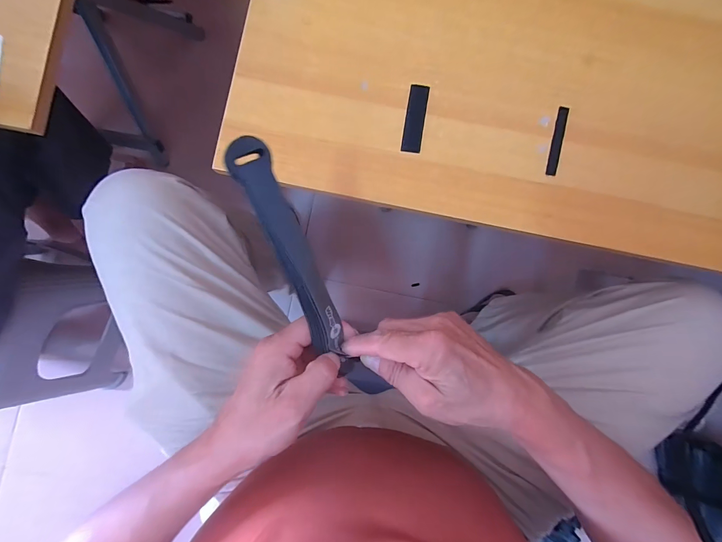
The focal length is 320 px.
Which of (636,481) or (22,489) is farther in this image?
(22,489)

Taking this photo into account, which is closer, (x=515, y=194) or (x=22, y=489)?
(x=515, y=194)

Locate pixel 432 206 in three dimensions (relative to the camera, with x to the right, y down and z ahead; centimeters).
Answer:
(7.2, -6.5, 32.0)

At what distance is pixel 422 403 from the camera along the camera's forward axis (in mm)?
240

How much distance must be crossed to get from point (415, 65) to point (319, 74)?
9.8 cm

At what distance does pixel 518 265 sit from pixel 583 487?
591mm

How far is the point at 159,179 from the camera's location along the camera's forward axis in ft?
1.070

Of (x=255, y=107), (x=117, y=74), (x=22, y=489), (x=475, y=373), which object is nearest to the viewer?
(x=475, y=373)

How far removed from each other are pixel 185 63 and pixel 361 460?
1.136 metres

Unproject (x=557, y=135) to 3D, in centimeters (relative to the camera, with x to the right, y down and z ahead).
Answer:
(19.7, -13.6, 32.3)

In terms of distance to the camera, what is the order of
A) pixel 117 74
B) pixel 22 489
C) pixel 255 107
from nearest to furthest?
pixel 255 107
pixel 117 74
pixel 22 489

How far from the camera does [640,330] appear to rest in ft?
1.125

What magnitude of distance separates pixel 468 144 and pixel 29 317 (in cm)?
72.7

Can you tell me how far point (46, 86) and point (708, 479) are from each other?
1.328 meters

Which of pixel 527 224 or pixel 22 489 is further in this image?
pixel 22 489

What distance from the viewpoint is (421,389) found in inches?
9.53

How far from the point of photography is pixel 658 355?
343 mm

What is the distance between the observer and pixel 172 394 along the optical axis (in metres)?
0.316

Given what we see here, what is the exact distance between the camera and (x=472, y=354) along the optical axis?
0.791ft

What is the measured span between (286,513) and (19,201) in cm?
60.3

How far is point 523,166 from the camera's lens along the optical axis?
320mm

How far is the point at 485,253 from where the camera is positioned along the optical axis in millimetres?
789

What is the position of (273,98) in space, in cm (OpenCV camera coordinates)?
(-8.7, -17.1, 31.9)
